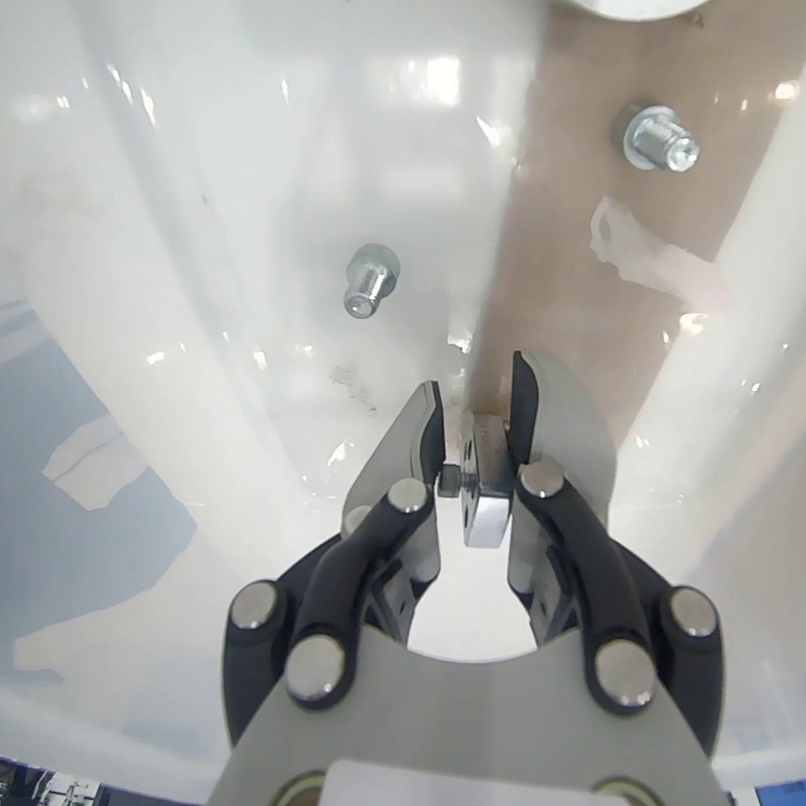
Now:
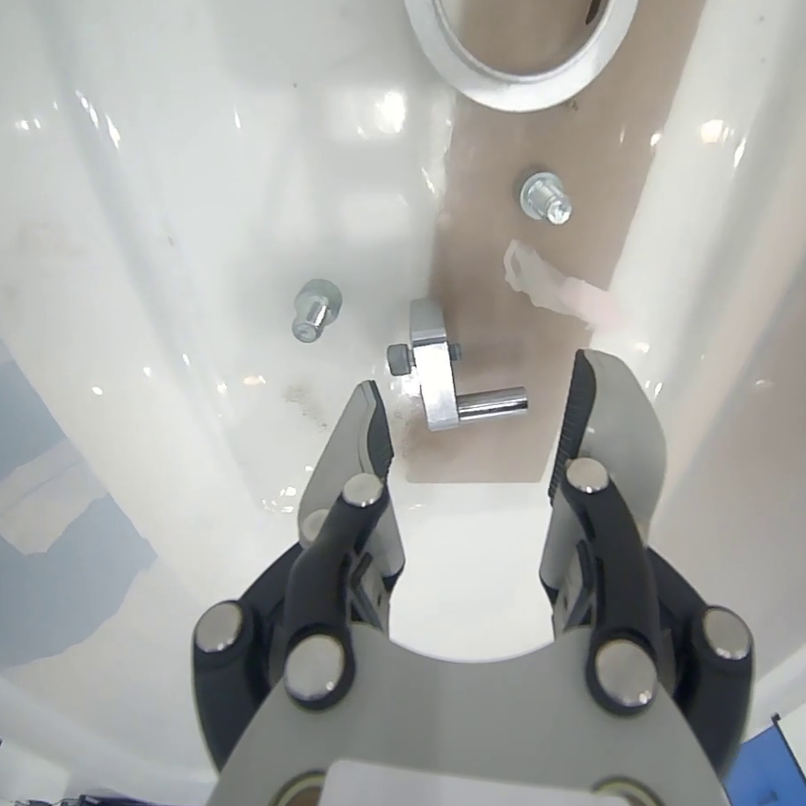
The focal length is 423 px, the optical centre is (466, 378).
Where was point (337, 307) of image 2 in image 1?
[395, 277]
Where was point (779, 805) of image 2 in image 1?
[805, 795]
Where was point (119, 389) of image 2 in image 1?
[155, 365]
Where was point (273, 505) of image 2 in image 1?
[319, 491]
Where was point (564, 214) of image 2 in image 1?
[689, 157]
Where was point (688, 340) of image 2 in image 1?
[801, 324]
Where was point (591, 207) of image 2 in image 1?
[706, 157]
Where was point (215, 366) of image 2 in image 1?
[256, 343]
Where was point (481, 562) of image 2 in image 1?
hidden
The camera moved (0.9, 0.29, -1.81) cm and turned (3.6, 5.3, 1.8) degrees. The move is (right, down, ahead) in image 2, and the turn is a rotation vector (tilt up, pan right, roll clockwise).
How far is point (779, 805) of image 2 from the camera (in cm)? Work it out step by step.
In image 1: (805, 795)
Lens distortion: too large to triangulate
Estimated depth ≈ 277.9 cm
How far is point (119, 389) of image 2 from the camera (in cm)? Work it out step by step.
In image 1: (155, 365)
Lens distortion: too large to triangulate
Estimated depth ≈ 13.7 cm
